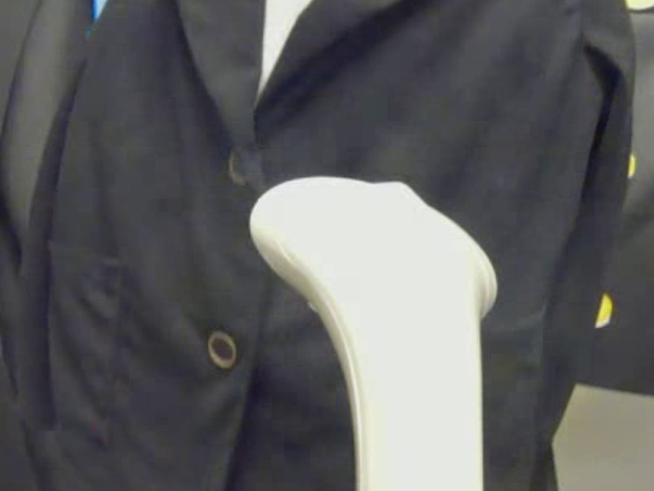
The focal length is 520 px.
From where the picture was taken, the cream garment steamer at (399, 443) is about 11.6 centimetres away.
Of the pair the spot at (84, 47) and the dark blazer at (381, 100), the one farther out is the spot at (84, 47).
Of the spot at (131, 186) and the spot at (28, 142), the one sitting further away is the spot at (28, 142).
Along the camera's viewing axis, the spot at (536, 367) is 28.6 centimetres out.
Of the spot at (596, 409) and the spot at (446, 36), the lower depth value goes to the spot at (446, 36).
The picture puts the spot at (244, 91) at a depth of 33.1 centimetres.
